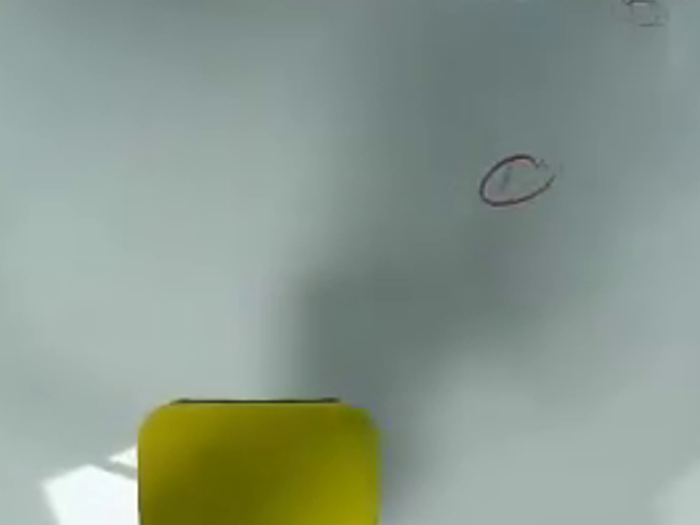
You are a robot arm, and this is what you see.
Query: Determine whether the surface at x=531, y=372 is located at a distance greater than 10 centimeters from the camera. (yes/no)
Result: Yes
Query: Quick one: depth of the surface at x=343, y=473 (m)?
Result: It's 0.095 meters away.
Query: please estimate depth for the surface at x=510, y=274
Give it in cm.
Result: About 24.5 centimeters from the camera.
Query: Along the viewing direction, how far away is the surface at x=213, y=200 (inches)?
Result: Depth: 9.1 inches.
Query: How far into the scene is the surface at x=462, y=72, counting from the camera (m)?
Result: 0.255 meters, roughly.
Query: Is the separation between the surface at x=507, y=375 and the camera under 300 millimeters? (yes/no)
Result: Yes
